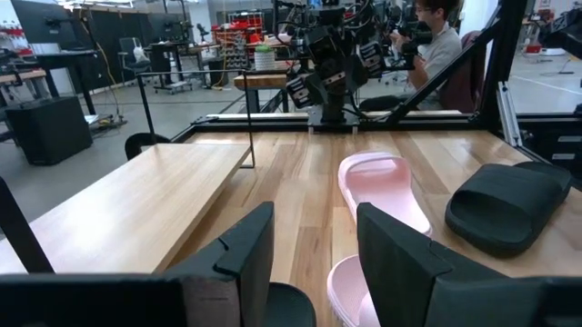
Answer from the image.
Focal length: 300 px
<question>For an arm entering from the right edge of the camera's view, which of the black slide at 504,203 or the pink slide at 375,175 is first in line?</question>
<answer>the black slide</answer>
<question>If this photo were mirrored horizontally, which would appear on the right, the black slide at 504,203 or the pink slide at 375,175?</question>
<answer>the pink slide</answer>
